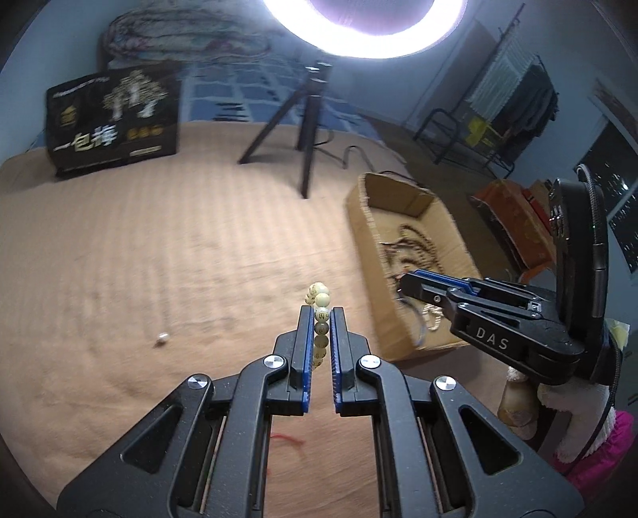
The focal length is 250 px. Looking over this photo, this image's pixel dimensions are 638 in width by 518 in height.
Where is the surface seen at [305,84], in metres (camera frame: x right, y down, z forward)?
(-0.019, -0.228, 0.279)

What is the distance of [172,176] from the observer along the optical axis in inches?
11.66

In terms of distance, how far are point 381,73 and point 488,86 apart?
0.843 meters

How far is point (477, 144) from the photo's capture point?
165.6 centimetres

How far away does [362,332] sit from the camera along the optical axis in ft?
0.873

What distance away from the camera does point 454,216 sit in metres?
1.250

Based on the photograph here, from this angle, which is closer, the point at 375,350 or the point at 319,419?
the point at 319,419

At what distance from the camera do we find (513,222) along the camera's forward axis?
121.8 centimetres

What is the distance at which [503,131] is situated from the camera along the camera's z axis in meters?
1.653

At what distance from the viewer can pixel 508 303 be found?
0.141m

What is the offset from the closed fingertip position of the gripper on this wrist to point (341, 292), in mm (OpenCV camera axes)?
(26, 13, 158)

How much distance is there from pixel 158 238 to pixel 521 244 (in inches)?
68.96

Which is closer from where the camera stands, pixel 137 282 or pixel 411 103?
pixel 137 282

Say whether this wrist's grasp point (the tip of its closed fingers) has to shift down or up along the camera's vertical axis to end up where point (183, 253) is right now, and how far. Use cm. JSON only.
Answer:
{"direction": "up", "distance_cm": 3.3}

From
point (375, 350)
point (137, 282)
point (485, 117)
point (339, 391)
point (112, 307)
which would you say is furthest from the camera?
point (485, 117)

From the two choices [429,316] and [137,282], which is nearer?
[137,282]

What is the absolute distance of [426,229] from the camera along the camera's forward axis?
1.363ft

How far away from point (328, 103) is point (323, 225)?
58.5cm

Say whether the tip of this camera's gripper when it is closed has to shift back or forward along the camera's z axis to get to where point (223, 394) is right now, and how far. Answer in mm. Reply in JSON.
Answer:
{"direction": "back", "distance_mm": 69}

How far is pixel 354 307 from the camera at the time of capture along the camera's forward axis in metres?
0.283

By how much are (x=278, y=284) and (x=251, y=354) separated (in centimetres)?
8.3

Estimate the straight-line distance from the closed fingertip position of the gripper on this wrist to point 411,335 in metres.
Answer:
0.126

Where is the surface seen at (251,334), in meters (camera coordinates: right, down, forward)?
(-0.066, 0.080, 0.222)

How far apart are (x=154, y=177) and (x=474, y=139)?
2.239 m

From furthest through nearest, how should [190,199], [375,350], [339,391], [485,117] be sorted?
[485,117]
[190,199]
[375,350]
[339,391]

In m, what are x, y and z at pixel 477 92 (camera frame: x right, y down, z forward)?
(1.151, -1.169, 1.238)

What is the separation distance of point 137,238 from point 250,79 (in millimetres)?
709
